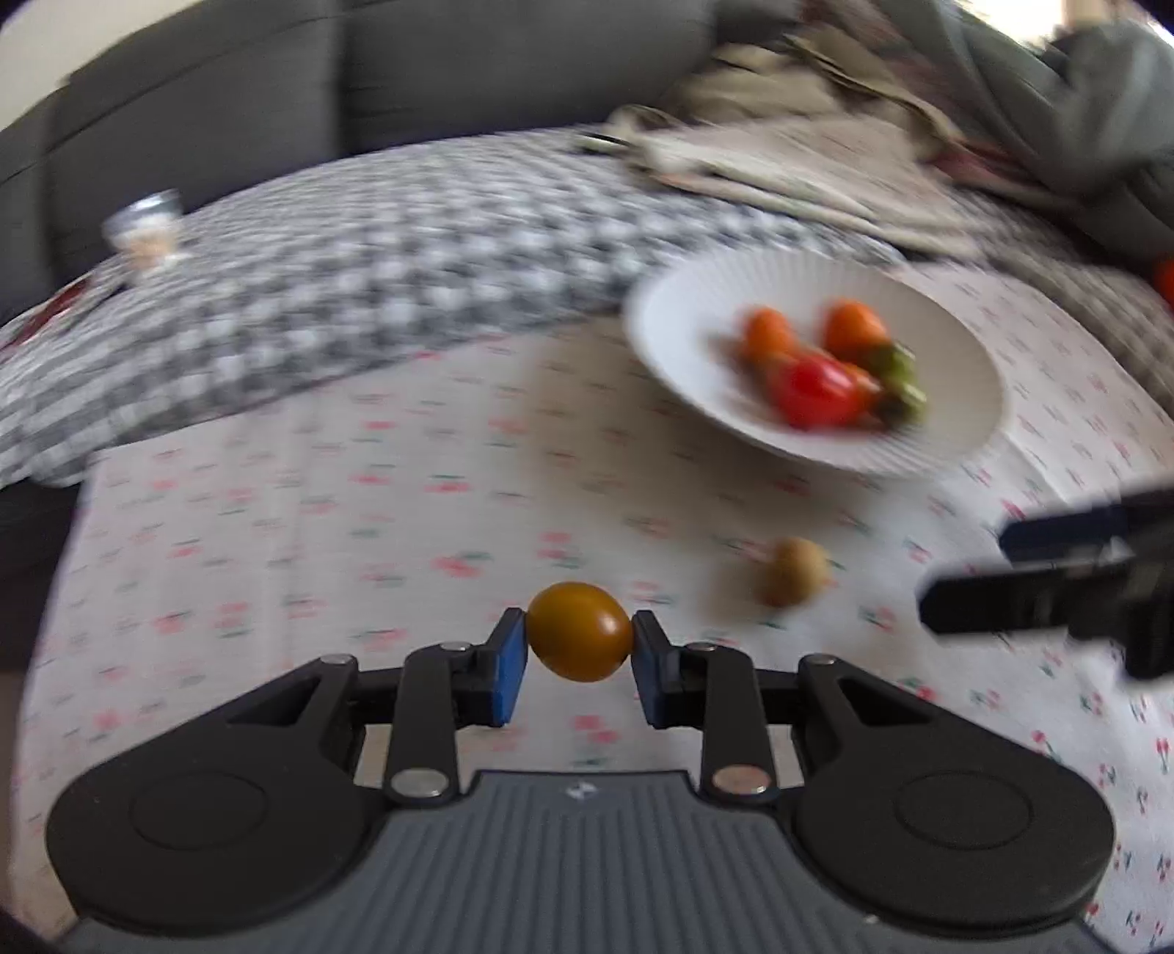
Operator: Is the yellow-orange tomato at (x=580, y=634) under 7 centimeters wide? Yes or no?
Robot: Yes
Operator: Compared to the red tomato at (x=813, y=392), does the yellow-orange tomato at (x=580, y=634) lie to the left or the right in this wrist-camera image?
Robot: Left
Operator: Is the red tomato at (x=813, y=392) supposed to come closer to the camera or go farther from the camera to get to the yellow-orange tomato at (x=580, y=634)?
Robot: Closer
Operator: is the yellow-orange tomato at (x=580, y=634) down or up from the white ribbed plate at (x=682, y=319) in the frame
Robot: Down
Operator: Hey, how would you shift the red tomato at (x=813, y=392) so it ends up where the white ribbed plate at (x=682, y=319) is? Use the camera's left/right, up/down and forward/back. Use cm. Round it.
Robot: Left by 5 centimeters; up by 5 centimeters; forward by 7 centimeters
